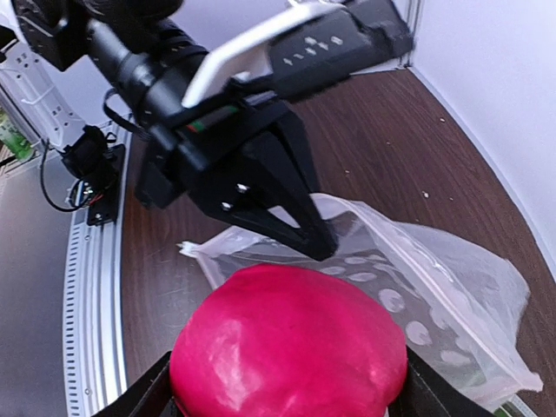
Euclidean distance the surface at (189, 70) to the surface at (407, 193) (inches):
16.5
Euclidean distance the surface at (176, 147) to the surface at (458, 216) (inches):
18.2
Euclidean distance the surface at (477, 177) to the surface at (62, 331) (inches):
31.1
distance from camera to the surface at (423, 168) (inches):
19.1
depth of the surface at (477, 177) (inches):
18.4
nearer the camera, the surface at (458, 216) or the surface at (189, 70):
surface at (189, 70)
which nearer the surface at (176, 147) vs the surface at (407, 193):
surface at (176, 147)
